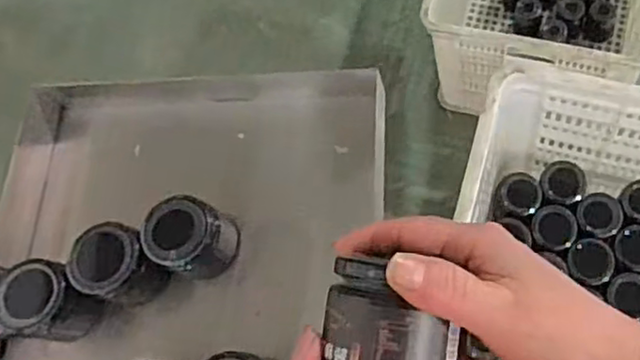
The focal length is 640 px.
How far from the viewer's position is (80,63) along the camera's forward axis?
171.3cm

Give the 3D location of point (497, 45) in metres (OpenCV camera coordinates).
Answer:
(0.326, -0.246, 1.117)

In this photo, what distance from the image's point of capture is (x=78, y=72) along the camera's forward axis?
5.589 ft

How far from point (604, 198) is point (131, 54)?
49.55 inches

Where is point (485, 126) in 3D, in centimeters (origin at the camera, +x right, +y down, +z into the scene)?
(18.8, -6.0, 69.5)

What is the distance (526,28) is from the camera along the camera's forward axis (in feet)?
4.485

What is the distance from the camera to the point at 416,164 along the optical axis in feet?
4.452

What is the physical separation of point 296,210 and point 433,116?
76.9 cm

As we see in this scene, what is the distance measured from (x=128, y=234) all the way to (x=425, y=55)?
3.131 feet

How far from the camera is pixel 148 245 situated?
0.621 meters

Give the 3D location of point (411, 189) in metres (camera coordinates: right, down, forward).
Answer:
(0.201, 0.019, 1.359)

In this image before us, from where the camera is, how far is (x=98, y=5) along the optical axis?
5.792 ft

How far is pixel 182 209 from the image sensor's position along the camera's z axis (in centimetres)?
61.8

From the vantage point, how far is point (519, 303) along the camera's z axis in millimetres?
276

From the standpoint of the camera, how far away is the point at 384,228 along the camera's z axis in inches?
12.98
